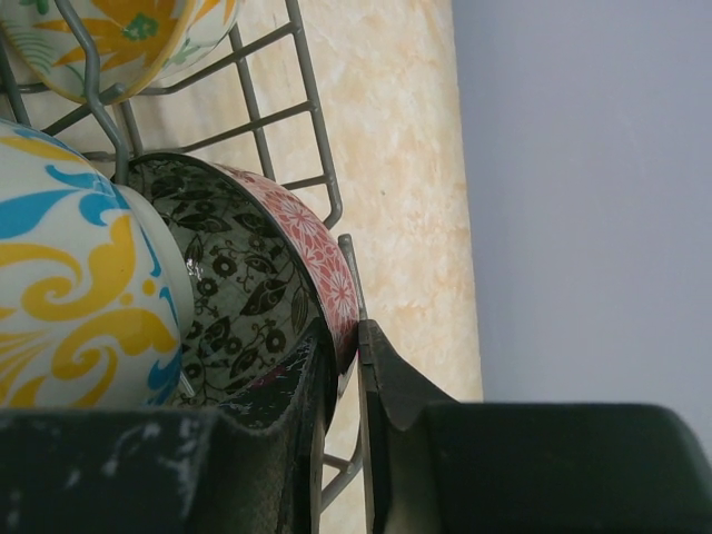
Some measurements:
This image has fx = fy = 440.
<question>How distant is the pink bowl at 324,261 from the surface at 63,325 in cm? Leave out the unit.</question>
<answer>7.4</answer>
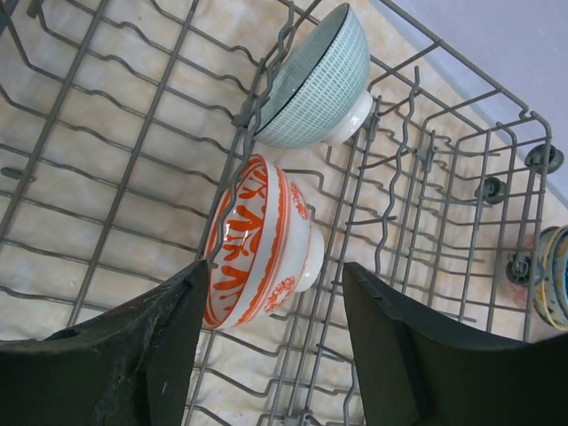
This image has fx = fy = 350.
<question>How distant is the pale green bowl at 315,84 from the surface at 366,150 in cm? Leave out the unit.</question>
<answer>16.1</answer>
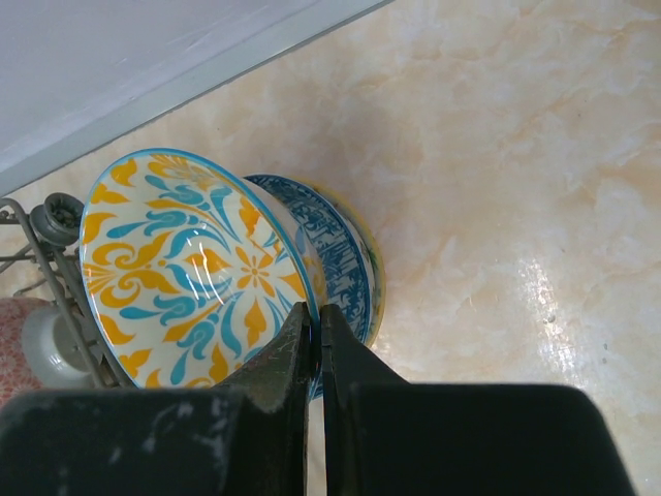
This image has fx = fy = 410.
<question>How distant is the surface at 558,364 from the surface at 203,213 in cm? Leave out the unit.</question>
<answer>22.5</answer>
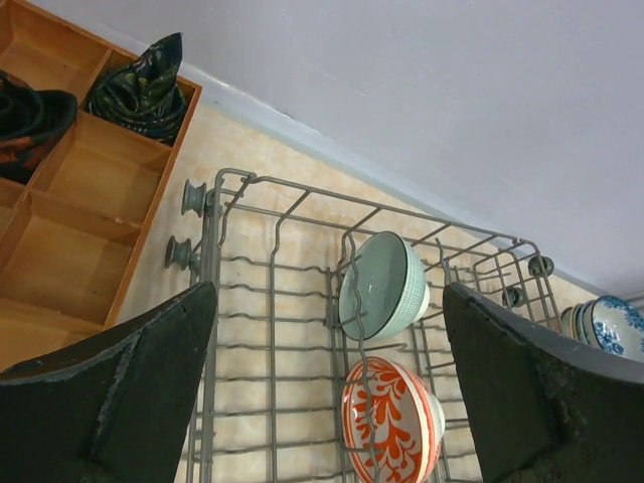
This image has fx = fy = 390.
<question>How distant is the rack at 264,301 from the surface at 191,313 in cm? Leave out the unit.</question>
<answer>27.8</answer>
